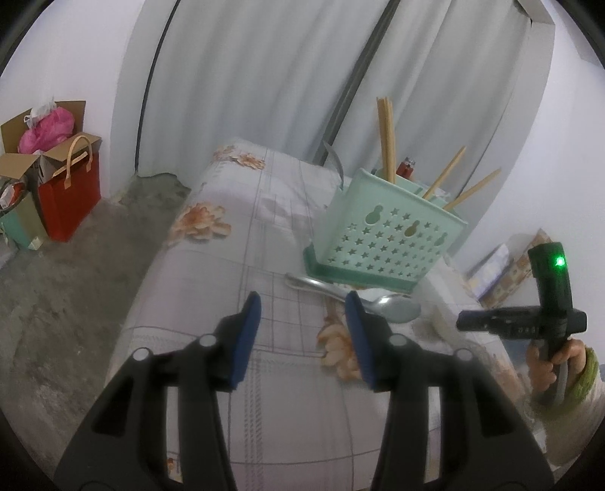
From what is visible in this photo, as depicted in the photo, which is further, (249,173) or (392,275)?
(249,173)

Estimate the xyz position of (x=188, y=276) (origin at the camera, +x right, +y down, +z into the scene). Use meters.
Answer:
(-0.114, 0.035, 0.207)

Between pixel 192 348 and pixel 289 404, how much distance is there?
4.83 inches

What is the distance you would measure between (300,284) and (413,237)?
147mm

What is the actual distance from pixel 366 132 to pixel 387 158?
0.911m

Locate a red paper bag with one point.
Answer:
(70,196)

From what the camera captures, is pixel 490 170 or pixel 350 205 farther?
pixel 490 170

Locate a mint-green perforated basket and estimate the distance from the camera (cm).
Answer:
(386, 234), 25.3 cm

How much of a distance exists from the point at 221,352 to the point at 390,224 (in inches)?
8.67

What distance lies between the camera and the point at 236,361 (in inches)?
2.70

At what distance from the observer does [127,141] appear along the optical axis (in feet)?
2.674

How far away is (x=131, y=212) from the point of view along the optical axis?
0.848 meters

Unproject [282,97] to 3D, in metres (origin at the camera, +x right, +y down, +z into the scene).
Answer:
(-0.101, -0.664, 0.934)

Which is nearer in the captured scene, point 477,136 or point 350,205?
point 350,205

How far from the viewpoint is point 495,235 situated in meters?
1.278

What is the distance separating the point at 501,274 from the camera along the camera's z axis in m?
1.264

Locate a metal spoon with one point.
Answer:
(393, 306)

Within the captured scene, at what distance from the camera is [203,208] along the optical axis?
0.988ft

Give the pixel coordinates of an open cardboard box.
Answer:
(23, 158)

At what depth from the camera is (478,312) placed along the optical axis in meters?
0.232

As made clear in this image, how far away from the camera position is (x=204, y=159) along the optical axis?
1.092m
